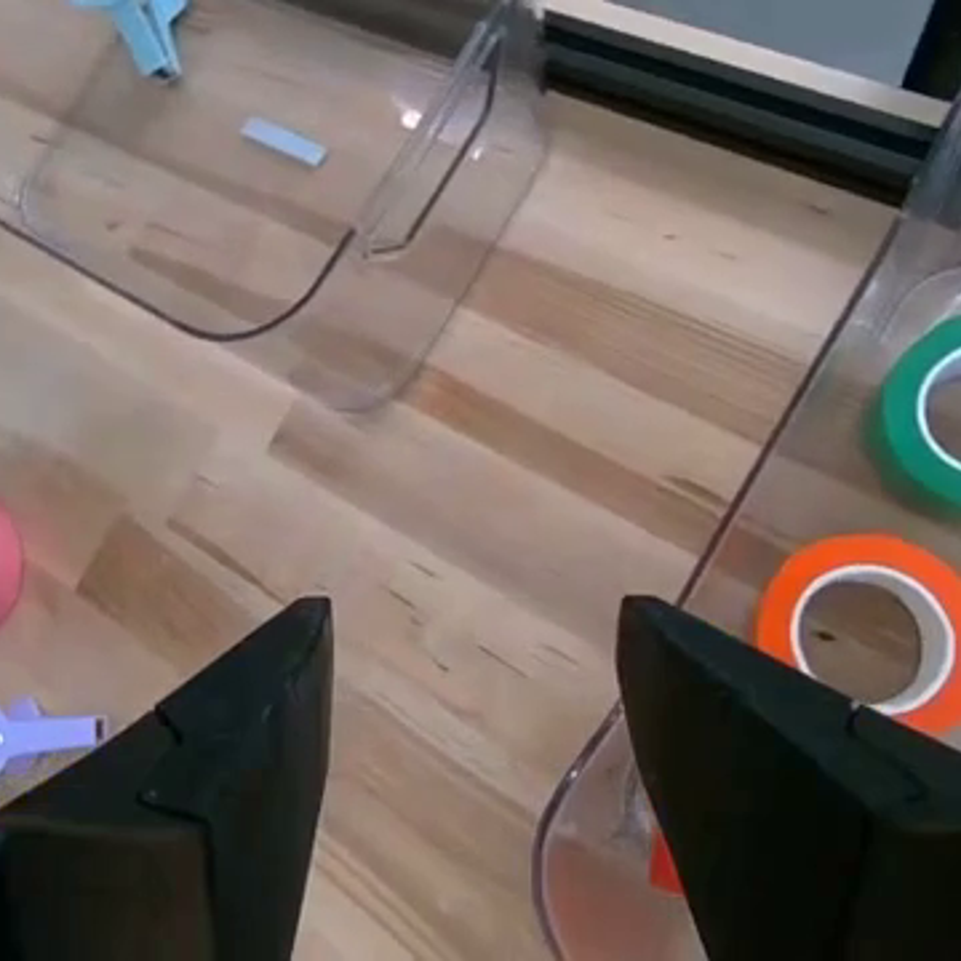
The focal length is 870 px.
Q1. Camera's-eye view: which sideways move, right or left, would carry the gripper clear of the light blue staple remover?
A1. Right.

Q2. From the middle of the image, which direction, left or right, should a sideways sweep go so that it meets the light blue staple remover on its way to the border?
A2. Left.

